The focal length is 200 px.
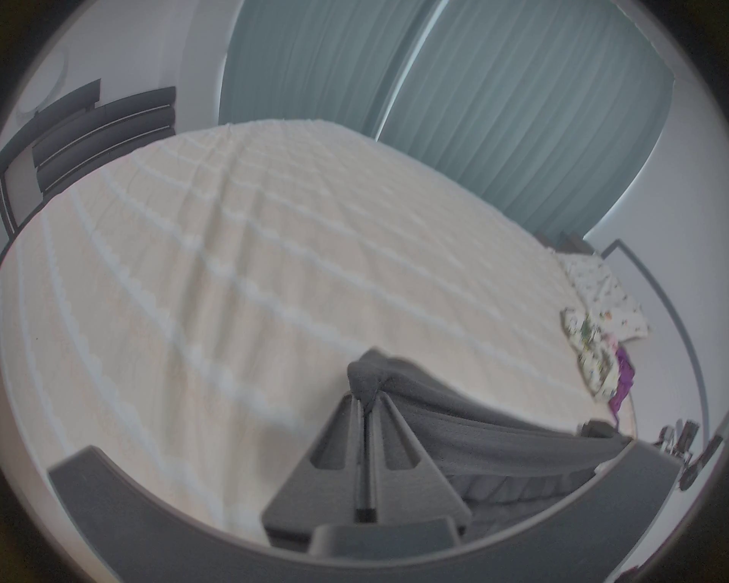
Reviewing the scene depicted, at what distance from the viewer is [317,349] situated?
0.518 ft

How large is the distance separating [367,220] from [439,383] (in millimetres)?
255

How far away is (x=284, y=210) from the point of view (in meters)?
0.25

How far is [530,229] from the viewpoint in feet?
4.09

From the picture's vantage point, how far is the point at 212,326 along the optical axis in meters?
0.13

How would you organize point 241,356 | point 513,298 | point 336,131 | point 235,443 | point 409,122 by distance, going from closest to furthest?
point 235,443 → point 241,356 → point 513,298 → point 336,131 → point 409,122

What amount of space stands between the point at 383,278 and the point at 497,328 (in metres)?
0.20

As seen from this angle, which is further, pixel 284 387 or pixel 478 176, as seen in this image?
pixel 478 176

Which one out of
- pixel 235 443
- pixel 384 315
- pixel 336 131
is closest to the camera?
pixel 235 443

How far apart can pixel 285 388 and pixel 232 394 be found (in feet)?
0.13

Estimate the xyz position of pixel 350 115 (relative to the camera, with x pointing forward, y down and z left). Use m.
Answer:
(1.066, -1.202, 0.092)

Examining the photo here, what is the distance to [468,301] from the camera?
0.903 feet

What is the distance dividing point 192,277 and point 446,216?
533 mm

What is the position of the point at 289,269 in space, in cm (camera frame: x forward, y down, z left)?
(19.6, -2.3, 7.7)

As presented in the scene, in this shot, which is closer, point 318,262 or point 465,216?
point 318,262

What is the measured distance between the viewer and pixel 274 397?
0.405 feet

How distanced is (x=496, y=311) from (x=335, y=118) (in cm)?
154.2

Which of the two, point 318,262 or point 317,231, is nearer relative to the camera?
point 318,262

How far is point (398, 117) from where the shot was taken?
1.01 m

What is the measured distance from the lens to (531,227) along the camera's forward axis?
48.49 inches

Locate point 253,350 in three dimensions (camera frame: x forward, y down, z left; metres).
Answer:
(0.137, 0.045, 0.085)

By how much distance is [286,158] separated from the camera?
1.221ft

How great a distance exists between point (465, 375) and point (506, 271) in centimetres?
35.6
